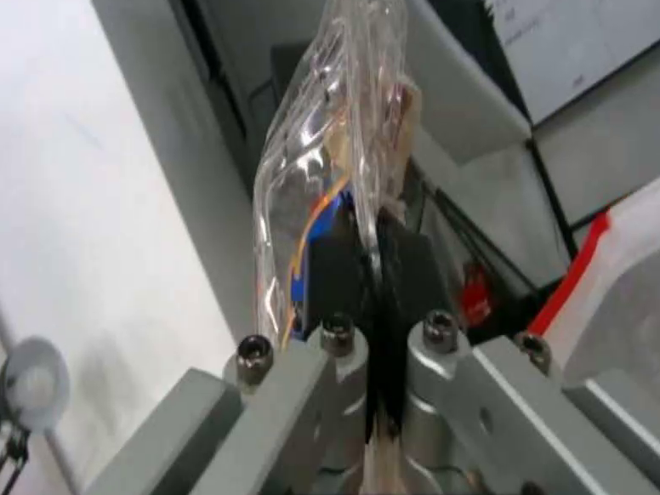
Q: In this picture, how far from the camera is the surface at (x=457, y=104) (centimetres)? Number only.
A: 162.8
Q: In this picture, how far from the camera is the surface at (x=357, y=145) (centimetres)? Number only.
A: 13.2
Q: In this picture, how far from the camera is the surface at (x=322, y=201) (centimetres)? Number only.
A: 14.1
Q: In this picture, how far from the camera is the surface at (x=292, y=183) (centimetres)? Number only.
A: 15.1
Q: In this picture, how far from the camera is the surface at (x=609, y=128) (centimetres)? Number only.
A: 282.2
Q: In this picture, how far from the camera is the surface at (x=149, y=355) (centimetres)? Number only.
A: 85.4
